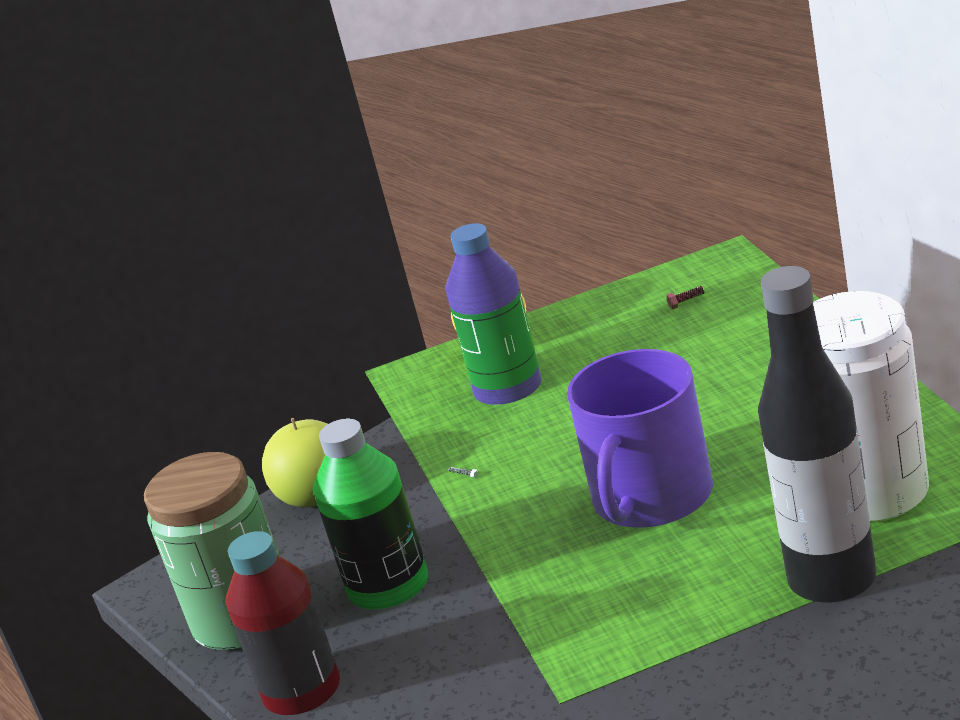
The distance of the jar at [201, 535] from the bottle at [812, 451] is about 0.4 metres.
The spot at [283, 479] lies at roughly 1.4 metres from the camera.
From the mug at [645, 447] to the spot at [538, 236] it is 2.1 metres.
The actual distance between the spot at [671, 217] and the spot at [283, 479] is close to 2.0 metres.
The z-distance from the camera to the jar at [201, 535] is 1.2 metres.
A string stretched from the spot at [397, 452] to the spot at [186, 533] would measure 0.3 metres.
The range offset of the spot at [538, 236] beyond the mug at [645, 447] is 2.1 metres.
